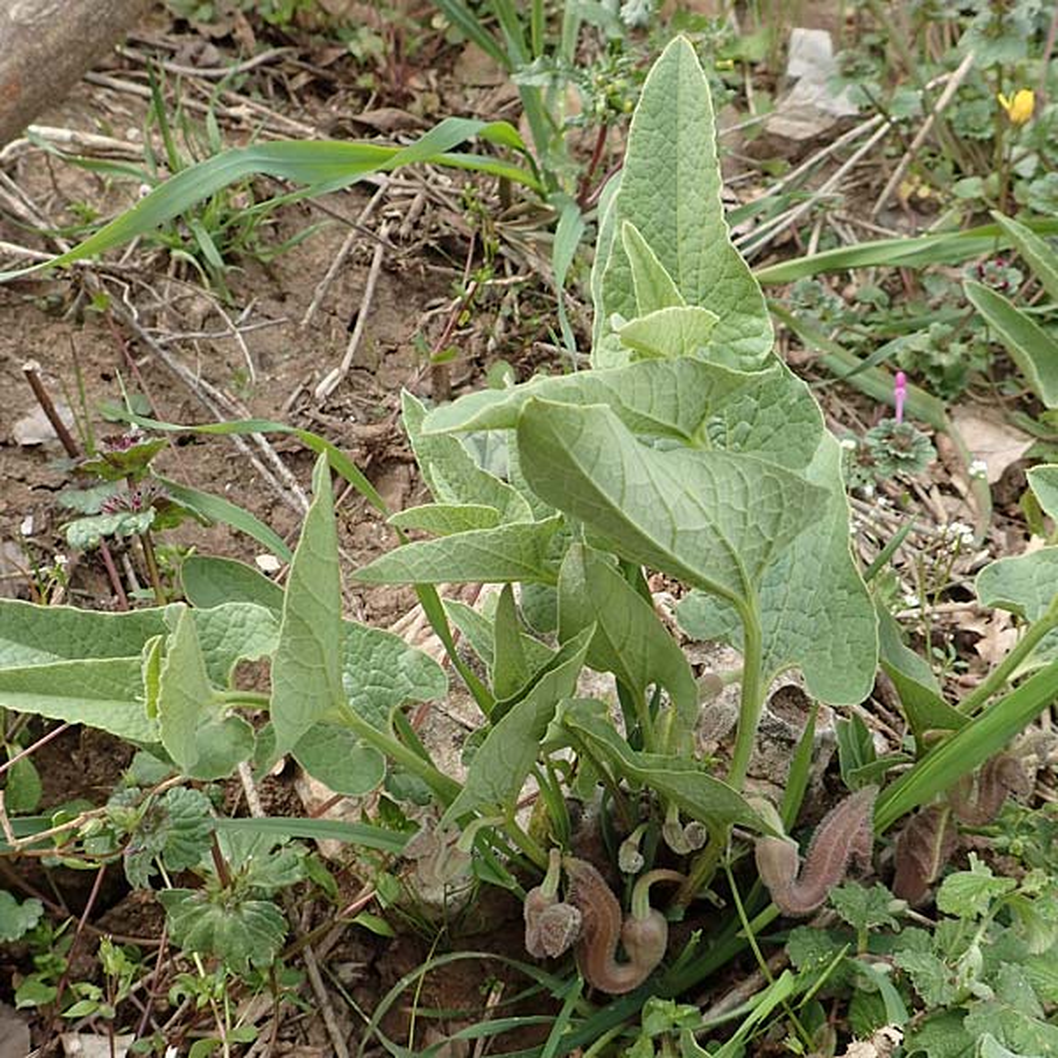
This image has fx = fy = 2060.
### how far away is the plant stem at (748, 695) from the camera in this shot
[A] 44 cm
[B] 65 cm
A

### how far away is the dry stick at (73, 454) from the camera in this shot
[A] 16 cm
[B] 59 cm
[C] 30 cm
B

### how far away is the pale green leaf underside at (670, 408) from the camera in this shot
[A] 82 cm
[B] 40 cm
B

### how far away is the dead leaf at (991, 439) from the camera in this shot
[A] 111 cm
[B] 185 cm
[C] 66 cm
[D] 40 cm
C

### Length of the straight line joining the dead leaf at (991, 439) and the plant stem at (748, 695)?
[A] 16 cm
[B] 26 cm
B

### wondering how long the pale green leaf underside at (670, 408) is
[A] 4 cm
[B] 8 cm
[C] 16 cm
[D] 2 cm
B

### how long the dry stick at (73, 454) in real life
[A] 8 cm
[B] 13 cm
A

